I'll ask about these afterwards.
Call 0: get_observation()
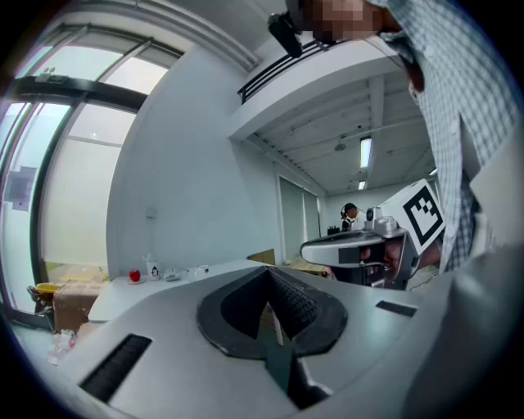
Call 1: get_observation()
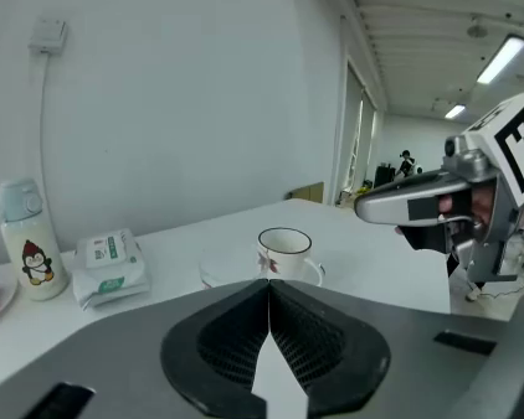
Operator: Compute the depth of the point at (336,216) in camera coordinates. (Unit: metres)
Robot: 0.67 m
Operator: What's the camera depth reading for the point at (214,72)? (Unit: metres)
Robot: 0.55 m
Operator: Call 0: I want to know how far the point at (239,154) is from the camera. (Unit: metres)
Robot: 1.72 m
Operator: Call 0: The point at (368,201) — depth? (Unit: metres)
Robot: 3.89 m
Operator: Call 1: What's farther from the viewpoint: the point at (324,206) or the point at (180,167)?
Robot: the point at (324,206)
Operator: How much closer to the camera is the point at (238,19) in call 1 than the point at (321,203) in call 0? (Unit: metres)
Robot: 4.21 m
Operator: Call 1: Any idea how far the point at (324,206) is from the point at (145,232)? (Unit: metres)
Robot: 0.68 m
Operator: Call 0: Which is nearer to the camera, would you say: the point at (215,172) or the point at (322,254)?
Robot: the point at (322,254)
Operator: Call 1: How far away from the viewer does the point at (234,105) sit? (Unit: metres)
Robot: 0.66 m
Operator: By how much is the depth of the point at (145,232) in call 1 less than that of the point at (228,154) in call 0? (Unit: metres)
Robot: 1.03 m
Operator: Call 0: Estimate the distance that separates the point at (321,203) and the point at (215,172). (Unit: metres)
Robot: 4.45 m
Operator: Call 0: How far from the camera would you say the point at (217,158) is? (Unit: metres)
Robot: 1.42 m
